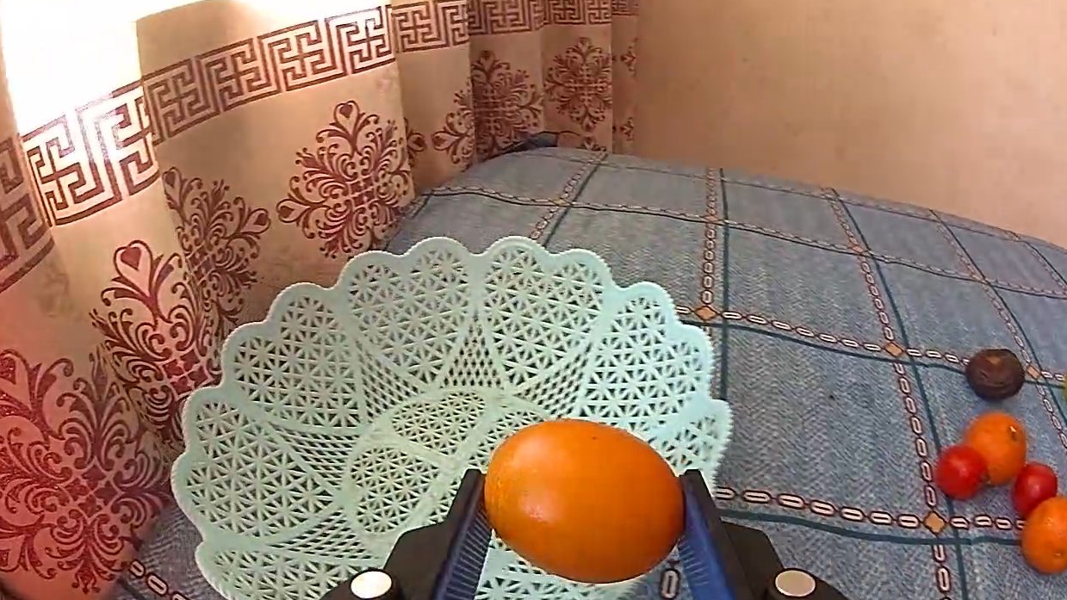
**Question:** Answer farther or closer: relative to the camera, which way must the large orange at x=586, y=501 move to reach the pale blue lattice basket at x=348, y=415?
**Answer:** Farther

**Question:** The gripper's maximum opening is 90 millimeters. Is the large orange at x=586, y=501 narrow enough to go between the fingers?
**Answer:** Yes

**Question:** To place the large orange at x=586, y=501 at the pale blue lattice basket at x=348, y=415, which direction across the image would it travel, left or right?
**Answer:** Left

